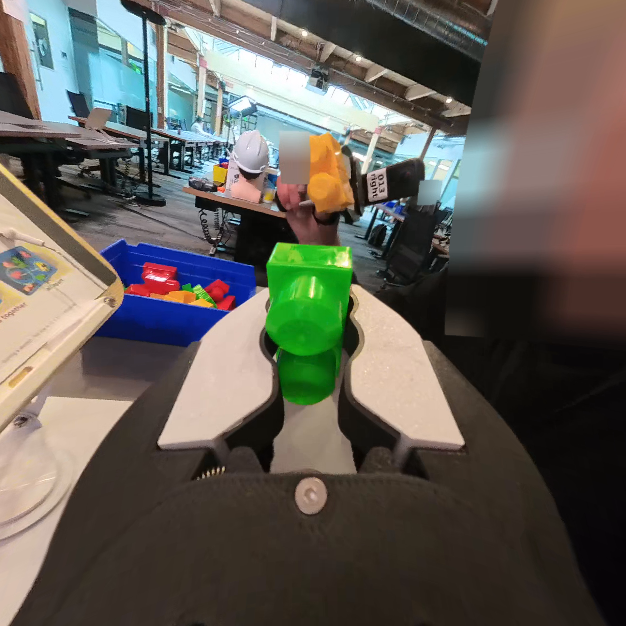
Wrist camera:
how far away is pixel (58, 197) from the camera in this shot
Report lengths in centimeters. 257.5 cm.
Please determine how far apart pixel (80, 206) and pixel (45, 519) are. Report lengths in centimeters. 367.7 cm.
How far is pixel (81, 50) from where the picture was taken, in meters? 4.817 m.
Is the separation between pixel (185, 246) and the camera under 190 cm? No.
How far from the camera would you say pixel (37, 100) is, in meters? 2.955 m.
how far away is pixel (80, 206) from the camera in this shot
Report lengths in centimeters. 282.6 cm.
